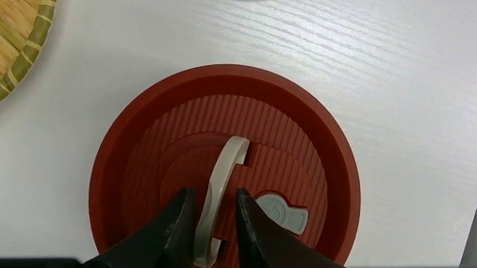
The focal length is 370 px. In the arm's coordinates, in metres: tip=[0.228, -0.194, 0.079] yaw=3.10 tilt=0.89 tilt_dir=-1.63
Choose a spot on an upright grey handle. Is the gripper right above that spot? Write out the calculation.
Upright grey handle: pixel (224, 174)
Spot straight below the gripper: (212, 197)
Offset right in the picture ≈ 0.005 m
Offset up in the picture ≈ 0.009 m
Picture right, in the arm's axes = (cos(yaw), sin(yaw)) = (cos(3.10), sin(3.10)) = (-0.999, 0.042)
Picture up, in the arm's axes = (-sin(yaw), cos(yaw)) = (-0.042, -0.999)
Move = offset right × picture right + offset up × picture up = 0.005 × (-0.999, 0.042) + 0.009 × (-0.042, -0.999) = (-0.005, -0.009) m
New position = tip + move = (0.228, -0.194) + (-0.005, -0.009) = (0.223, -0.203) m
Length of the move = √((-0.005)² + (-0.009)²) = 0.010 m
Lined up (within 0.02 m)? 0.010 < 0.02, so yes
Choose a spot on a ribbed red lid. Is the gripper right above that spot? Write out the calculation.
Ribbed red lid: pixel (139, 169)
Spot straight below the gripper: (212, 197)
Offset right in the picture ≈ -0.031 m
Offset up in the picture ≈ 0.011 m
Picture right, in the arm's axes = (cos(yaw), sin(yaw)) = (cos(3.10), sin(3.10)) = (-0.999, 0.042)
Picture up, in the arm's axes = (-sin(yaw), cos(yaw)) = (-0.042, -0.999)
Move = offset right × picture right + offset up × picture up = -0.031 × (-0.999, 0.042) + 0.011 × (-0.042, -0.999) = (0.031, -0.012) m
New position = tip + move = (0.228, -0.194) + (0.031, -0.012) = (0.259, -0.206) m
Length of the move = √(0.031² + (-0.012)²) = 0.033 m
Lined up (within 0.02 m)? 0.033 ≥ 0.02, so no
